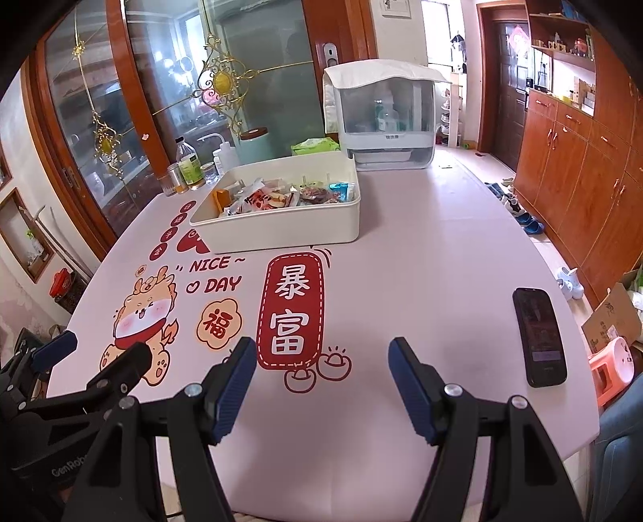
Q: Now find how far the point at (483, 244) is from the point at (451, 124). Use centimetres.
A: 298.8
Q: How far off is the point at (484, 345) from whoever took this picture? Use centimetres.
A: 26.1
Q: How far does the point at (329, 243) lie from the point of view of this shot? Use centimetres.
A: 42.3
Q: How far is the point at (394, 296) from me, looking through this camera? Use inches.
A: 13.2
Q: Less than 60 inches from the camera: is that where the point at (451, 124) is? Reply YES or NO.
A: NO.
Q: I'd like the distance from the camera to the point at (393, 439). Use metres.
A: 0.212
